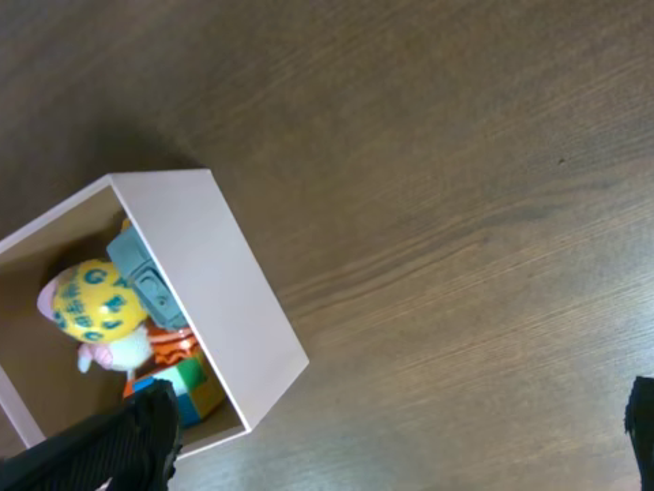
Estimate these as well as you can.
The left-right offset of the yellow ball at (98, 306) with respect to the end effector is 214 mm to the left.
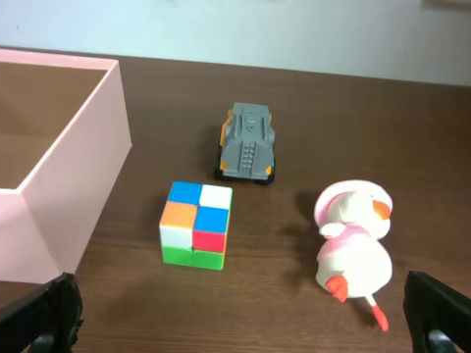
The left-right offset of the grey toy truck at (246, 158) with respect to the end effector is 11 mm to the right.
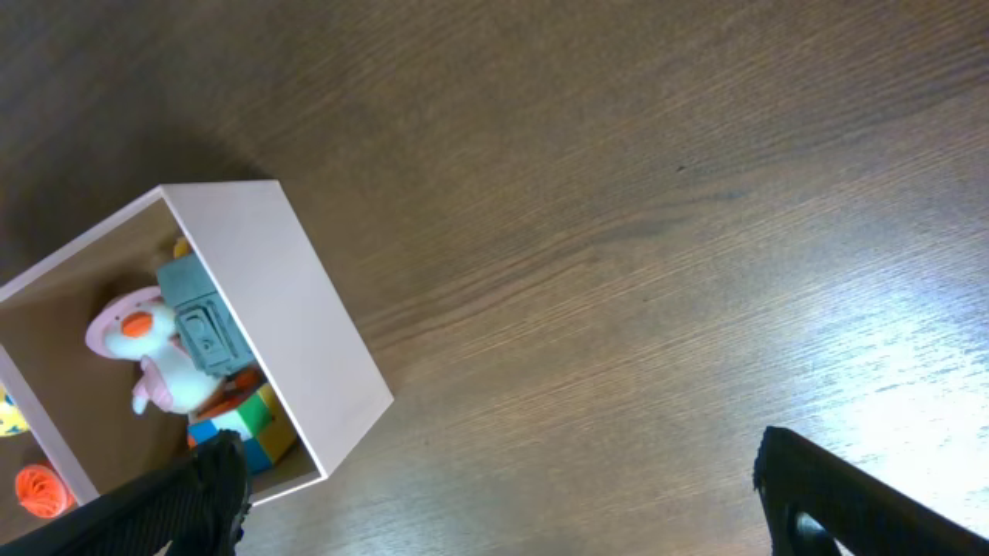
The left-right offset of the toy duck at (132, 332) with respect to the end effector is 259 mm to the left.
